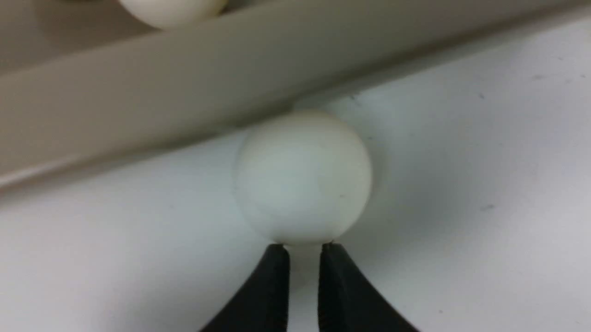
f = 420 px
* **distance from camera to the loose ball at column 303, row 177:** 139 mm.
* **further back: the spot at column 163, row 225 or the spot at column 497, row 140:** The spot at column 497, row 140.
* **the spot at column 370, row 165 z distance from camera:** 145 mm.
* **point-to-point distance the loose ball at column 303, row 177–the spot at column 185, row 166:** 39 mm.
